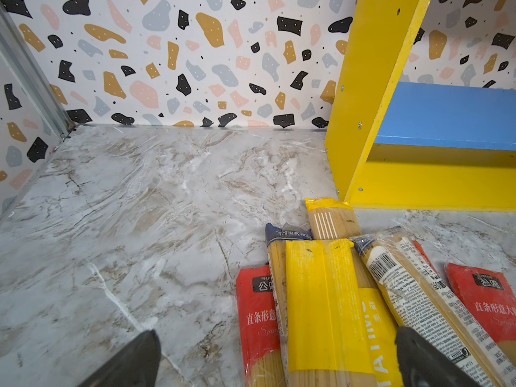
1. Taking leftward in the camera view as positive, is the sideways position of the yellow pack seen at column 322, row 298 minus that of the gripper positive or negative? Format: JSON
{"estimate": "negative"}
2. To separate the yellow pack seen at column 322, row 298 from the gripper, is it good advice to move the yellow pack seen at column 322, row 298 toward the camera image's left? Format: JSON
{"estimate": "no"}
